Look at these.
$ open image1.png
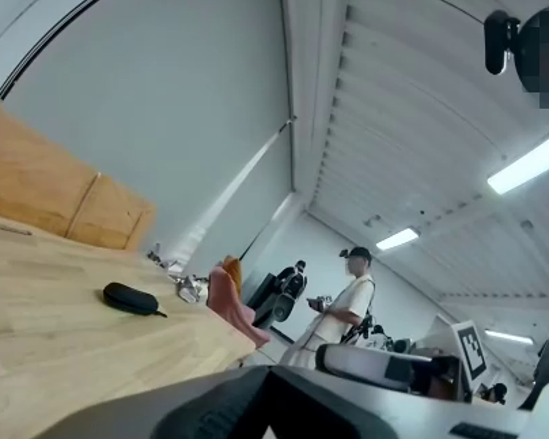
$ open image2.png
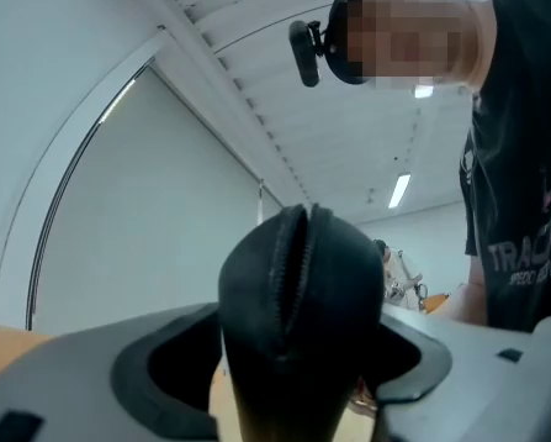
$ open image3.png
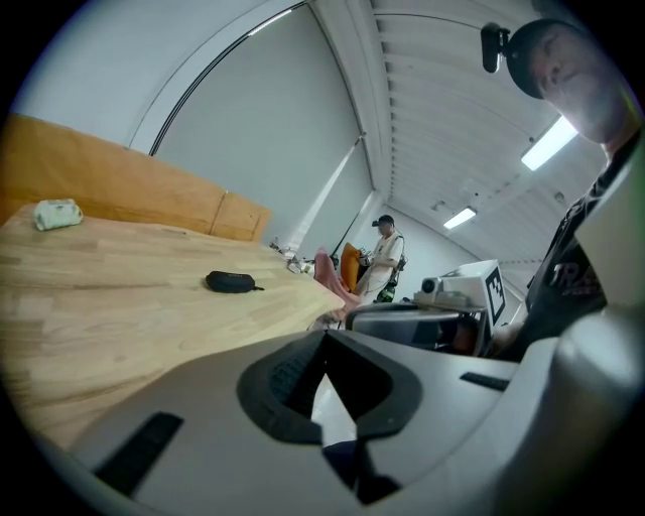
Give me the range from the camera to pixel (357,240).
Maybe 12.3 ft.
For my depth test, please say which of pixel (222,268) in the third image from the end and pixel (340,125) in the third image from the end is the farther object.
The farther one is pixel (340,125) in the third image from the end.
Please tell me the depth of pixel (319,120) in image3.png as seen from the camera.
It's about 3.8 ft away.
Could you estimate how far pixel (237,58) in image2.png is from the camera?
Somewhere near 4.1 ft.
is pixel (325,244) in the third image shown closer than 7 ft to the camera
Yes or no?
No
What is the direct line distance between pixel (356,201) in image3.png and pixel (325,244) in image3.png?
The distance is about 3.7 ft.
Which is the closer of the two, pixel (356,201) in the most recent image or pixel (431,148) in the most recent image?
Looks like pixel (431,148) in the most recent image.
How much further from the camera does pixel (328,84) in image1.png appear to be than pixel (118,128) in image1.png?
Around 3.4 ft, I think.
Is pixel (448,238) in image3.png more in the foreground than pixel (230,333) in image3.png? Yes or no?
No
